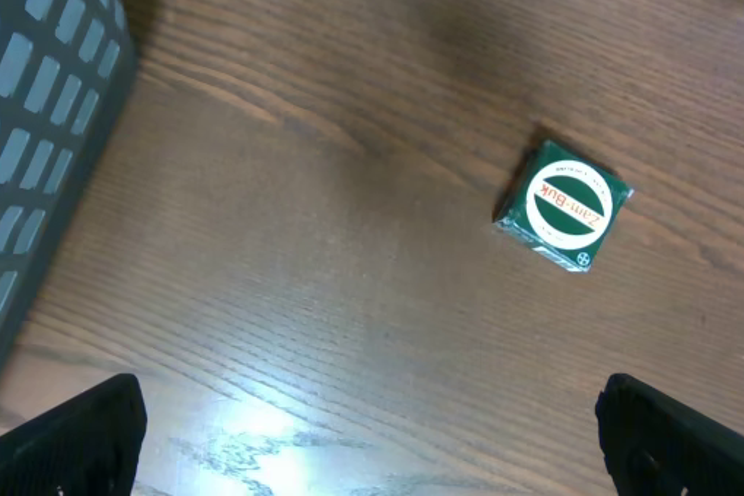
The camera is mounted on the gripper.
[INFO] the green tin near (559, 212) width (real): 2.5 inches
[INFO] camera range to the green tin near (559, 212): 11.7 inches
